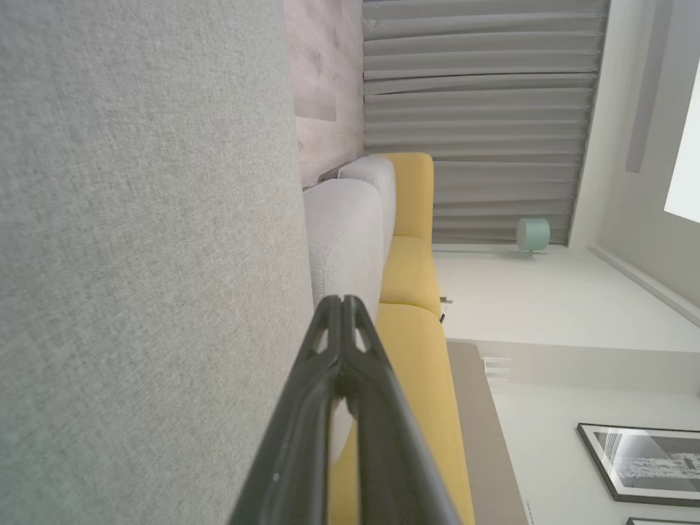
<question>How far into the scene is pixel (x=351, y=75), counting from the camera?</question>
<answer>The depth is 273.6 cm.</answer>
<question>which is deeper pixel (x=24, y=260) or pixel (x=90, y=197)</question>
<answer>pixel (x=90, y=197)</answer>
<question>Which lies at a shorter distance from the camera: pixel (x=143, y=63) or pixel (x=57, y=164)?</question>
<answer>Pixel (x=57, y=164), it seems.</answer>
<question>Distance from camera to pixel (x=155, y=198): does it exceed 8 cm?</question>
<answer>yep</answer>
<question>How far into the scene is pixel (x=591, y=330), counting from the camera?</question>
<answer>Maybe 209.0 cm.</answer>
